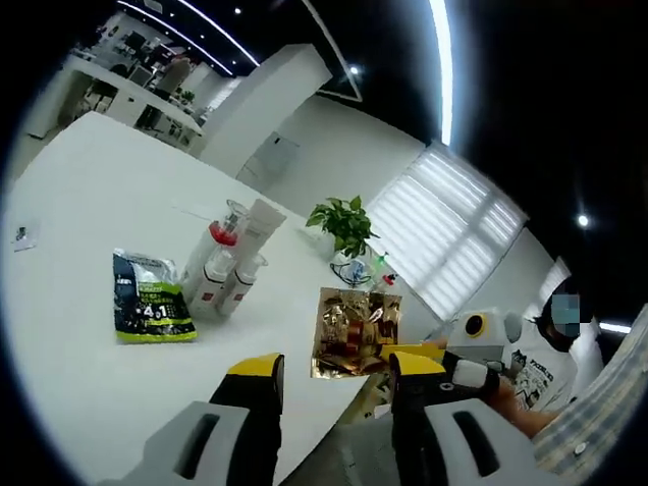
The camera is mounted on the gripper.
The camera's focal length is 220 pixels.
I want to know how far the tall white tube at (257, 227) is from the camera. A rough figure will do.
Approximately 0.3 m.
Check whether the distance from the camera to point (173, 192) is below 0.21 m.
no
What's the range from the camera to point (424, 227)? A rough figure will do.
About 2.4 m from the camera.
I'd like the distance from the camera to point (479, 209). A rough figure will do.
2.1 m from the camera.
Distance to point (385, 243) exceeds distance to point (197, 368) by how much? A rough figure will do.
About 2.3 m.
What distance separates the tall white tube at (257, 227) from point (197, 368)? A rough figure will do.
The distance is about 0.2 m.
